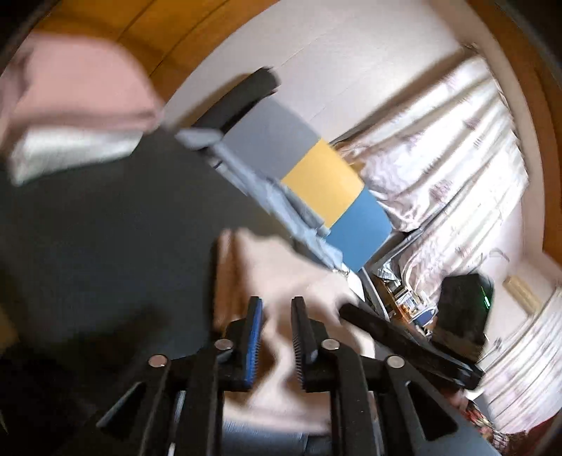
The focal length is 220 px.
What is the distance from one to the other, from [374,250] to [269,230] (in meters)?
1.039

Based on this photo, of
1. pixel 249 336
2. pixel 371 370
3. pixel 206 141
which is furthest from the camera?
pixel 206 141

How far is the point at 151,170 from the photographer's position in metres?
0.294

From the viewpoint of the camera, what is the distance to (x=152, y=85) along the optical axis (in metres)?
0.773

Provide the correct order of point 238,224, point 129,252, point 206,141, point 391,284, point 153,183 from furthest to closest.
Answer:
1. point 391,284
2. point 206,141
3. point 238,224
4. point 153,183
5. point 129,252

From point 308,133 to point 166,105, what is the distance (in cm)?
98.0

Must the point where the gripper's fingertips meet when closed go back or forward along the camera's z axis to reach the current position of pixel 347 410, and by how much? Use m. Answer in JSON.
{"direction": "back", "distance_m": 0.087}

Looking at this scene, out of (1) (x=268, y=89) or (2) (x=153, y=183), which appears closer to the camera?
(2) (x=153, y=183)

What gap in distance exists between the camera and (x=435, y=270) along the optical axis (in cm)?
152.2

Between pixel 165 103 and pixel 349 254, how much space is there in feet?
5.070

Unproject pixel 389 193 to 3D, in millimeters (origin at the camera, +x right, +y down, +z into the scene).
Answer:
(754, -344, 1278)

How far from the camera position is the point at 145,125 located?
257 mm

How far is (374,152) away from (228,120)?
890mm

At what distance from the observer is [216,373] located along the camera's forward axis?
0.205 feet

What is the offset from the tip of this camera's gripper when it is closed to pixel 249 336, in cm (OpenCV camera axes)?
(-1.1, 0.4, -4.6)

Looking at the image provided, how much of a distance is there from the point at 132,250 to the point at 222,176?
38.8 cm

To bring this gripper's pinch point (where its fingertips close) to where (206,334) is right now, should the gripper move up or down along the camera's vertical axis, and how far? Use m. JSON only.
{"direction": "down", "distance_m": 0.051}

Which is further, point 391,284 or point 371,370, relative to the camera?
point 391,284

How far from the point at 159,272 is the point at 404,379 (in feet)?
0.702

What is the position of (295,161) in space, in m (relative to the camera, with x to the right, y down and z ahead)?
(0.098, -0.427, 1.052)

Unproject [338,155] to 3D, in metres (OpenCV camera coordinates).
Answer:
(0.355, -0.512, 1.130)

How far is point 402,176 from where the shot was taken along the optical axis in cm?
120.0

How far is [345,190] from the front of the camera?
1.139 m

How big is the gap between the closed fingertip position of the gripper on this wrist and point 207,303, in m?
0.115

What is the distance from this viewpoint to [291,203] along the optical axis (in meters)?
1.022

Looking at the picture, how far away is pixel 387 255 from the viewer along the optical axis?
1.510m

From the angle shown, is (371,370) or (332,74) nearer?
(371,370)
